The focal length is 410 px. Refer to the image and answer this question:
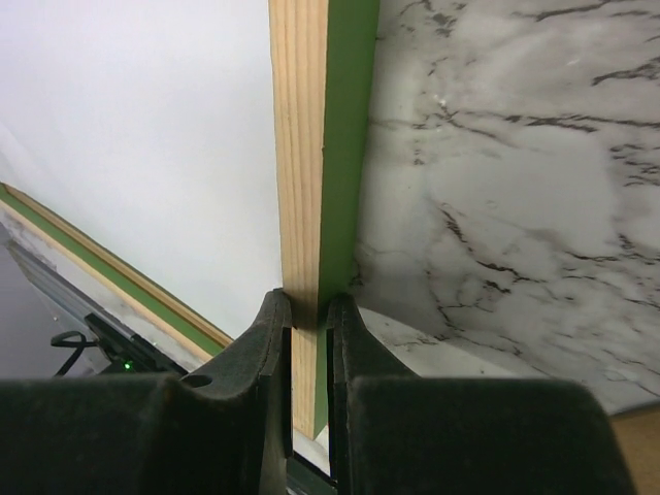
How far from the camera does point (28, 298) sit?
59.4 cm

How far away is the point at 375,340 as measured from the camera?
9.7 cm

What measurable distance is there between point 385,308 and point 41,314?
0.671m

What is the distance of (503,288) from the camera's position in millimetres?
111

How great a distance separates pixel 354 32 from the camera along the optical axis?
0.085 m

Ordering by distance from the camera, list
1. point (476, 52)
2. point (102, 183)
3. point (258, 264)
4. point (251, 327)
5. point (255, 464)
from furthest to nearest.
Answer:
point (102, 183) → point (258, 264) → point (251, 327) → point (476, 52) → point (255, 464)

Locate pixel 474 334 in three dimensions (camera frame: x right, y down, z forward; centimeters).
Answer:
(4.5, 2.7, 12.7)

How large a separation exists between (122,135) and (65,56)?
40mm

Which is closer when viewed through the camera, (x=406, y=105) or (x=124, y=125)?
(x=406, y=105)

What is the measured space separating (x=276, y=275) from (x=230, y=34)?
0.306ft

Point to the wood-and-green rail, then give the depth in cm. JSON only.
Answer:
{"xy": [309, 155], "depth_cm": 9.8}

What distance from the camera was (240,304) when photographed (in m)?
0.209

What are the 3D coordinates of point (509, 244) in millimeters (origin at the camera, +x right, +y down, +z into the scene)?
(45, -1, 103)

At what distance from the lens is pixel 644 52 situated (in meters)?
0.068

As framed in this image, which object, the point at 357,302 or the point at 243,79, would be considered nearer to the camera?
the point at 243,79

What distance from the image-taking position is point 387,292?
14.0 cm

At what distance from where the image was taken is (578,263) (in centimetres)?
9.5
